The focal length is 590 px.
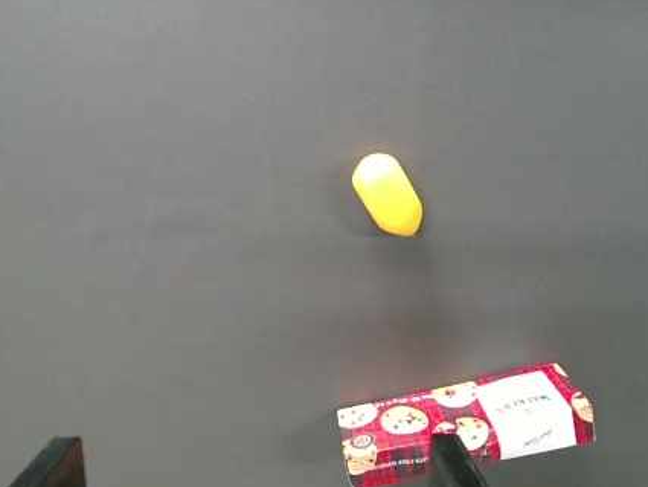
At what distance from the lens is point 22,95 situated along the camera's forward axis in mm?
546

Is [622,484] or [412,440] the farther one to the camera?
[622,484]

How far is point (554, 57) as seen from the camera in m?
0.564

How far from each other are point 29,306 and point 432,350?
419 millimetres

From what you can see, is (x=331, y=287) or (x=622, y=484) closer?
(x=331, y=287)

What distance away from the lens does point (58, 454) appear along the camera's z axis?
0.125m

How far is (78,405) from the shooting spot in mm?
617

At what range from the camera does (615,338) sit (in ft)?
2.063

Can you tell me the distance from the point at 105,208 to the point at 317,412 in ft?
1.004

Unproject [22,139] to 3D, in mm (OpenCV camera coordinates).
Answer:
(-292, -100, 556)

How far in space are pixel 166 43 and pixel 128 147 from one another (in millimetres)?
104

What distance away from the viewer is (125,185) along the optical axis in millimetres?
570

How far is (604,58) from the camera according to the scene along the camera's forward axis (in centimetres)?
56.7

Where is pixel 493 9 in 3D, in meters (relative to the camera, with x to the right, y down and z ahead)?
(0.155, -0.214, 0.552)

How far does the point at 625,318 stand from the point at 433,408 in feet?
0.728

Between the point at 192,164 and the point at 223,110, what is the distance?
5.9 centimetres

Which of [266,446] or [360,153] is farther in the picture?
[266,446]

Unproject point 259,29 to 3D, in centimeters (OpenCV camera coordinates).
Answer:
(-6.0, -19.6, 54.3)

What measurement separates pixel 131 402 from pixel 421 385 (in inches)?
12.15

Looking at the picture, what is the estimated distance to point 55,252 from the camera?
581mm

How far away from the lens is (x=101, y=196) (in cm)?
57.2
